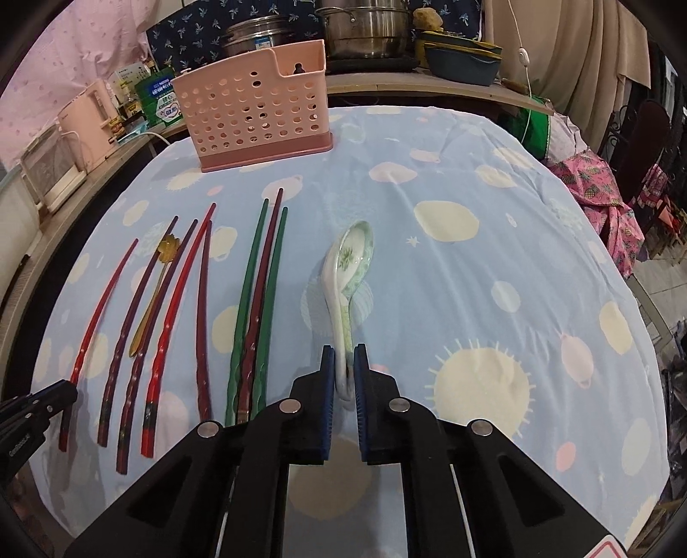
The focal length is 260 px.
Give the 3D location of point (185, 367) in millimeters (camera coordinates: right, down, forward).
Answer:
(-105, 52, 147)

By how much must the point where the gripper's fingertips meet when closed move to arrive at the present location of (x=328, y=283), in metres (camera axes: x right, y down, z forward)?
(-0.010, -0.039, 0.016)

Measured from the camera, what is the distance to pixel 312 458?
0.064m

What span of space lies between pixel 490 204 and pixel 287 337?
21.1 centimetres

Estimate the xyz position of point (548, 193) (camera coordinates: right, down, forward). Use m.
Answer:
(0.236, -0.110, 0.226)

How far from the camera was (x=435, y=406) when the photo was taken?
124 millimetres

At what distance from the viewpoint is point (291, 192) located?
242mm

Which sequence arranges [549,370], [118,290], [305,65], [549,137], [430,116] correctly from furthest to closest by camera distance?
[549,137], [430,116], [305,65], [118,290], [549,370]

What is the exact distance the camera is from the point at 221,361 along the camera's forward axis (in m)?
0.149

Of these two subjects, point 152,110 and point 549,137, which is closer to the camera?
point 152,110

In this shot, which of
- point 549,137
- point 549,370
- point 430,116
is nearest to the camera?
point 549,370

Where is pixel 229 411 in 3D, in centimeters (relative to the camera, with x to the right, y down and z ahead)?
(-6.6, 7.0, 12.9)

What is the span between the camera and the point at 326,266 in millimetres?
152

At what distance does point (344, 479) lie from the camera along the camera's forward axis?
4.22 inches

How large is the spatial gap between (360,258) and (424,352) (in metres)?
0.068

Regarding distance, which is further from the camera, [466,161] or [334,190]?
[466,161]

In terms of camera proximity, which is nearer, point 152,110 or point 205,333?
point 205,333

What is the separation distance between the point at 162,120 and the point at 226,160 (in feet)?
1.695

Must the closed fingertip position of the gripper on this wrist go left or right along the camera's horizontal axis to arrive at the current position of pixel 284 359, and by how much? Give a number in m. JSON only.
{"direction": "left", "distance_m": 0.036}

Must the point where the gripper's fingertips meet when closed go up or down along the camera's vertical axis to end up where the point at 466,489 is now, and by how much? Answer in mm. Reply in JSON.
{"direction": "down", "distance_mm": 19}

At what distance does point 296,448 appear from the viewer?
0.065m

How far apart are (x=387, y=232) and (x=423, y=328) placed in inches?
3.20

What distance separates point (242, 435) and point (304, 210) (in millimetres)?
190

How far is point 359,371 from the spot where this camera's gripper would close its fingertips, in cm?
3.0

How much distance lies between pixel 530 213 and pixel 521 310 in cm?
11.9

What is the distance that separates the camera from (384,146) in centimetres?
29.0

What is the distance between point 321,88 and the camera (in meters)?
0.235
